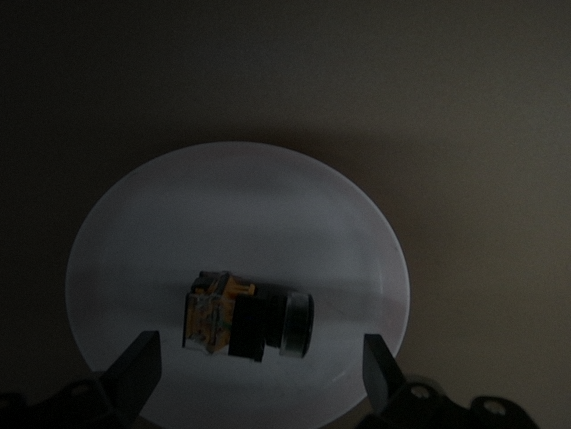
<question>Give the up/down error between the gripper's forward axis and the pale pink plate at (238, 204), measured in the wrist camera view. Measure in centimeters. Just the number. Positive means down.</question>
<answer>-6.2</answer>
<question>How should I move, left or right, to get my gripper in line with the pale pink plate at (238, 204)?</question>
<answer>left</answer>
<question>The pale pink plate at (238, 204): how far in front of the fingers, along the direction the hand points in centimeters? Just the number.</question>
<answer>3.1</answer>
